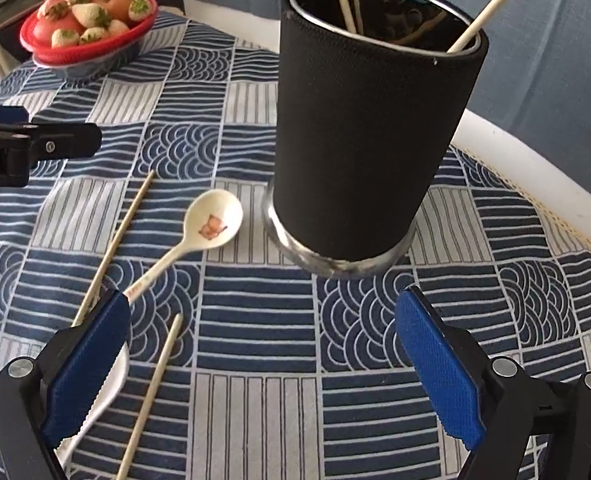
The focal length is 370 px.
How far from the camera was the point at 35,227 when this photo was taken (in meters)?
0.244

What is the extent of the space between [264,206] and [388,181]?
4.62 inches

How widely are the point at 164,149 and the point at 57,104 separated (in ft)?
0.532

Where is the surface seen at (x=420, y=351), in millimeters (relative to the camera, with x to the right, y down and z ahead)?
(37, 33, 100)

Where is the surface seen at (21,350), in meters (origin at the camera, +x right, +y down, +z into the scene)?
(-0.182, 0.084, 0.190)

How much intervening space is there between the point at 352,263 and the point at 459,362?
0.164 metres

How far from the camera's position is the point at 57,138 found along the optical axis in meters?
0.136

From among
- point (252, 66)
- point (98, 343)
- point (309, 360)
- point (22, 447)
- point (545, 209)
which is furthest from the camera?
point (252, 66)

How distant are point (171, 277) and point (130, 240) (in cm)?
4.6

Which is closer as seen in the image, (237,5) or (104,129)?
(104,129)

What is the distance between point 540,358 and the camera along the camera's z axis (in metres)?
0.218

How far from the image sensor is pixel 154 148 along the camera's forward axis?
305 millimetres

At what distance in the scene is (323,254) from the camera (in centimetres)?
24.3

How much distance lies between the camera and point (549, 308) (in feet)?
0.790

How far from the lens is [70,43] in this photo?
29.3cm

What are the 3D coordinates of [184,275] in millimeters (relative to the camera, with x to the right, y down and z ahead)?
(-74, 25, 239)

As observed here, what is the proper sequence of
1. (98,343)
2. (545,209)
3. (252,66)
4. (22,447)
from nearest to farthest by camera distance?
(22,447) < (98,343) < (545,209) < (252,66)

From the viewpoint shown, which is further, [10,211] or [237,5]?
[237,5]

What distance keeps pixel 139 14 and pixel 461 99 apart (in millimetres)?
368

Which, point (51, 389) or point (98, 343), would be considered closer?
point (51, 389)

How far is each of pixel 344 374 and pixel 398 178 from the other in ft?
0.390

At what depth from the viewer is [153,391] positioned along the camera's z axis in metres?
0.193

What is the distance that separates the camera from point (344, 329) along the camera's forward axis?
0.229 meters
